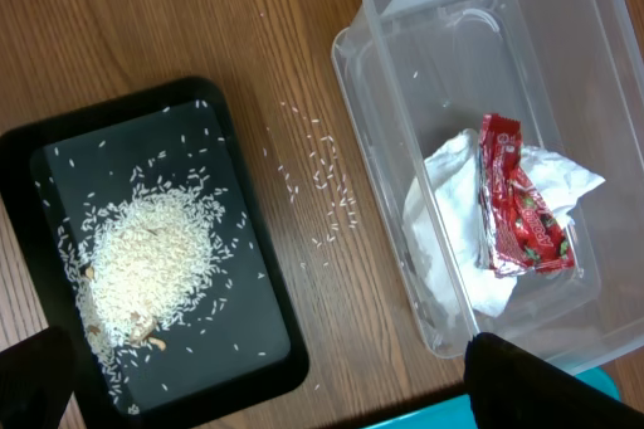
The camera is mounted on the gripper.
gripper to the white napkin at x=564, y=180: go left or go right? Reply in plain English.
Horizontally, the white napkin at x=564, y=180 is offset from the gripper to the right.

How far is the black tray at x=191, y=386 displaced sideways from the gripper fingers? (Unit: mm) Reply in plain English.
The off-center distance of the black tray from the gripper centerline is 73 mm left.

Is the red wrapper positioned to the left or right of the gripper in this frame? Reply in plain English.
To grasp the red wrapper, the jaws have to slide right.

Give the along-axis distance from the fingertip plane to the white napkin at x=564, y=180. (Unit: mm) Reply in plain English.
Measured along the approach axis, the fingertips are short of the white napkin at x=564, y=180 by 248 mm.

Advance the TCP 100 mm along its approach direction: would it remain short of the black tray? Reply YES or NO.
YES.

